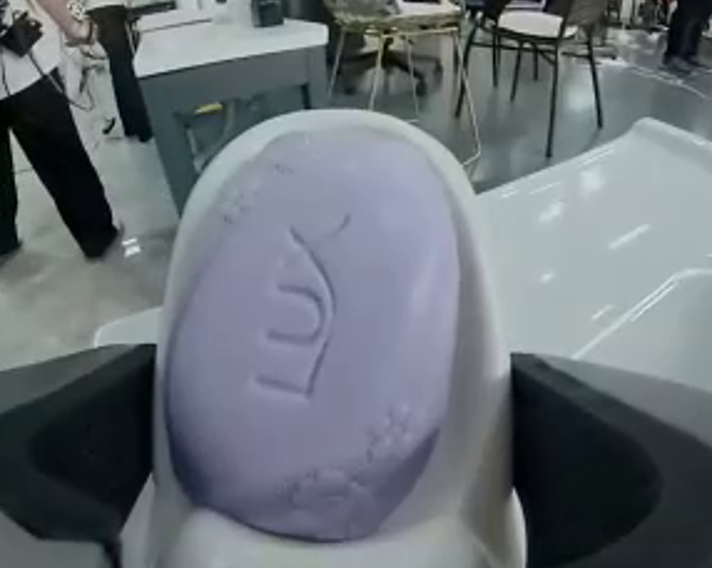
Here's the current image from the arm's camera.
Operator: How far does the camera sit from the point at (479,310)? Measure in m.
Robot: Somewhere near 0.075 m.
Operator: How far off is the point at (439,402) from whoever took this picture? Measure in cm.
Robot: I'd estimate 7.1 cm.
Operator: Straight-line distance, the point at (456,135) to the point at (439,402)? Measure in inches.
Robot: Around 56.3 in.
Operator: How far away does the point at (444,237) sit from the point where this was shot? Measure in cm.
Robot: Close to 7.3 cm.
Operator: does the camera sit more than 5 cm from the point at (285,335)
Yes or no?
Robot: yes
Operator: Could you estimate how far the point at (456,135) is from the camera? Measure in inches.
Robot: Somewhere near 52.4 in.
